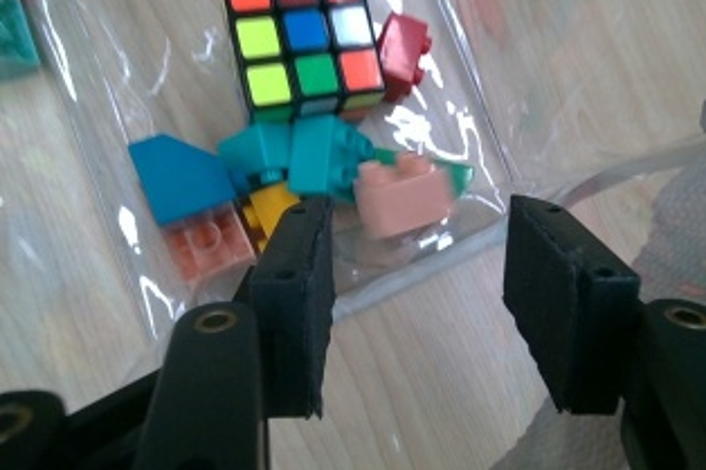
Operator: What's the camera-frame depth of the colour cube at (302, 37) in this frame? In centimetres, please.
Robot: approximately 18.8 centimetres
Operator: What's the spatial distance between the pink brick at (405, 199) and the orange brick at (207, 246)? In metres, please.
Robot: approximately 0.085 metres
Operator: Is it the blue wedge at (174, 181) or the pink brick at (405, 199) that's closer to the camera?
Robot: the blue wedge
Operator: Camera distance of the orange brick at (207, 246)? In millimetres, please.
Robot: approximately 204 millimetres
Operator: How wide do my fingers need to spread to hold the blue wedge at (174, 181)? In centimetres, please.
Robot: approximately 2.8 centimetres
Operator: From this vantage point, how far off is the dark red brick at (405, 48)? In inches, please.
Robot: approximately 8.8 inches
